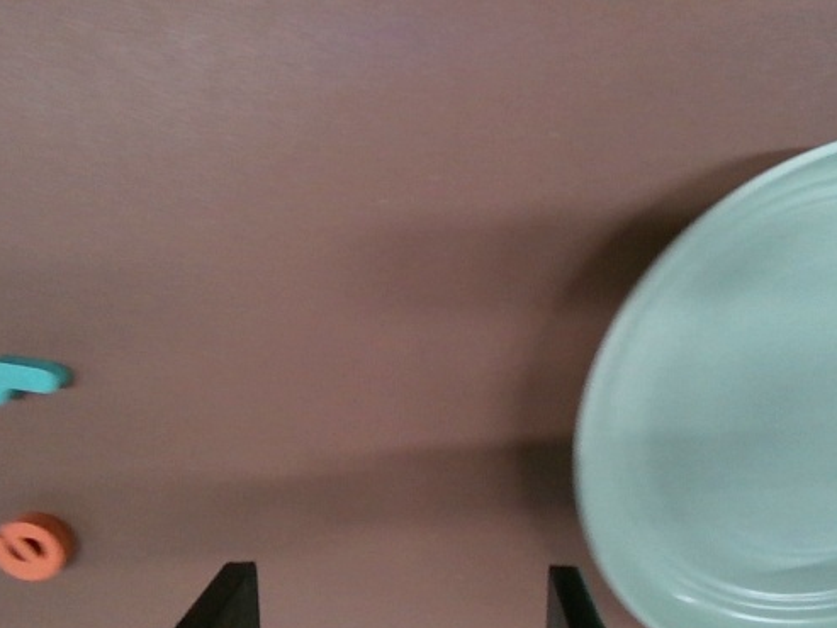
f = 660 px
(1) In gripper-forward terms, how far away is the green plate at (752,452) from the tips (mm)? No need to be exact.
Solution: 78 millimeters
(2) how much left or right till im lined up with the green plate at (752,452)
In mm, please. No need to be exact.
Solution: 123 millimeters right
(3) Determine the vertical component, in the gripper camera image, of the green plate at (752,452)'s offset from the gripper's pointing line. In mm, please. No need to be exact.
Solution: 15 millimeters up
